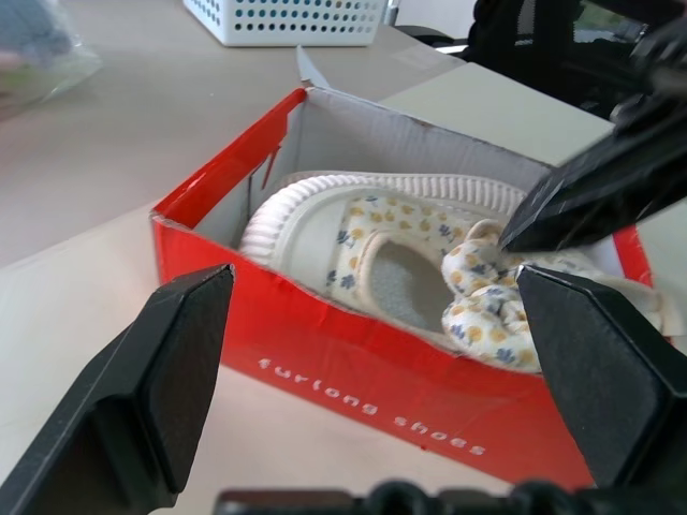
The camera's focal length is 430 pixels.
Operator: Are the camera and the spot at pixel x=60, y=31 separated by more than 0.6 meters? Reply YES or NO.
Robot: NO.
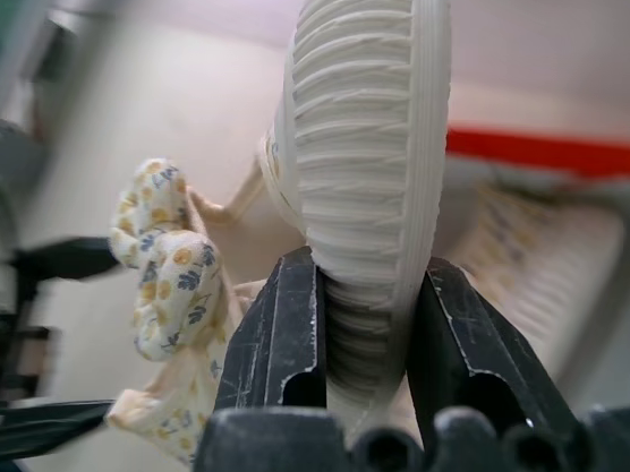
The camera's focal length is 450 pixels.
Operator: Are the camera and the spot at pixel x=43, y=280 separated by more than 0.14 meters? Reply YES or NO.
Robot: YES.
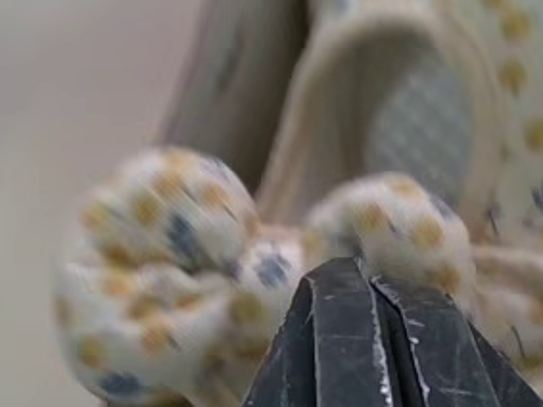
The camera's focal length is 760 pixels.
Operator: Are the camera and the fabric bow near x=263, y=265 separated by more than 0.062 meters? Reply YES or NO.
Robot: YES.
